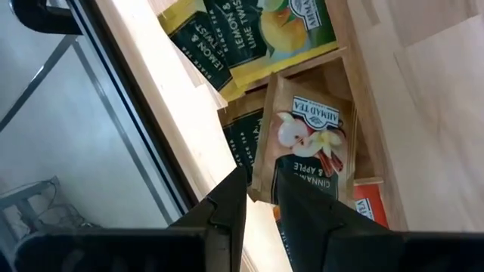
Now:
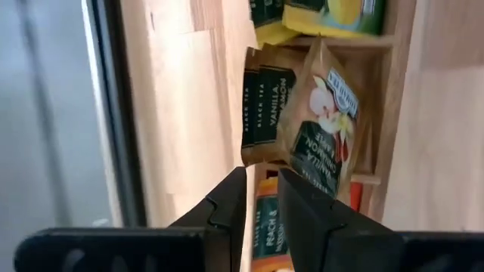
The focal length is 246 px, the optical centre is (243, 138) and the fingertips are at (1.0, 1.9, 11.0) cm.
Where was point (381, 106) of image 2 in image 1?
[359, 106]
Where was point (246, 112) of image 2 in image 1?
[237, 158]
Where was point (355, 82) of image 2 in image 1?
[331, 93]
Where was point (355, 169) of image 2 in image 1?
[356, 173]
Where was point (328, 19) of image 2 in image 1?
[277, 55]
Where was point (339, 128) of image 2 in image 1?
[320, 146]
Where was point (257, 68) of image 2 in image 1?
[232, 122]
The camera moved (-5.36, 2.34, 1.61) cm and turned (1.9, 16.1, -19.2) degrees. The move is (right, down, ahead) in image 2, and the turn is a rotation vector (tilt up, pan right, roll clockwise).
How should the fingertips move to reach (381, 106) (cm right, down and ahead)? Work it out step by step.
Match in image 1: (359, 106)
Lens distortion: small
With the camera's turn undone = (359, 106) rotated by (-1.9, -16.1, 19.2) degrees = (286, 142)
Disparity in x = 286 - 381 = -95 px
Pixels from centre = 286 - 243 = 43 px
Depth = (focal length * move right - pixels from centre * move ahead) / disparity = (246 * (-5.36) - 43 * 1.61) / (-95) = (-1318.56 - 69.23) / (-95) = -1387.79 / (-95) = 14.6 cm
Right of the camera = (x - centre x) * depth / focal length = (381 - 243) * 14.6 / 246 = 8.2 cm
Down from the camera = (y - centre y) * depth / focal length = (106 - 138) * 14.6 / 246 = -1.9 cm
From the fingertips = (right, down, depth) - fingertips = (8.2, -1.9, 14.6) - (1.0, 1.9, 11.0) = (7.2, -3.8, 3.6) cm
Is that point where the fingertips would close? no
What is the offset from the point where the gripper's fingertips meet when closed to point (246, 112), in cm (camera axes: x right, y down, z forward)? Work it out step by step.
Match in image 1: (237, 158)
Lens distortion: small
With the camera's turn undone = (237, 158) rotated by (-1.9, -16.1, 19.2) degrees = (158, 152)
Disparity in x = 158 - 246 = -88 px
Pixels from centre = 158 - 243 = -85 px
Depth = (focal length * move right - pixels from centre * move ahead) / disparity = (246 * (-5.36) - (-85) * 1.61) / (-88) = (-1318.56 - (-136.85)) / (-88) = -1181.71 / (-88) = 13.4 cm
Right of the camera = (x - centre x) * depth / focal length = (246 - 243) * 13.4 / 246 = 0.2 cm
Down from the camera = (y - centre y) * depth / focal length = (112 - 138) * 13.4 / 246 = -1.4 cm
From the fingertips = (right, down, depth) - fingertips = (0.2, -1.4, 13.4) - (1.0, 1.9, 11.0) = (-0.8, -3.3, 2.4) cm
Is that point where the fingertips would close? no
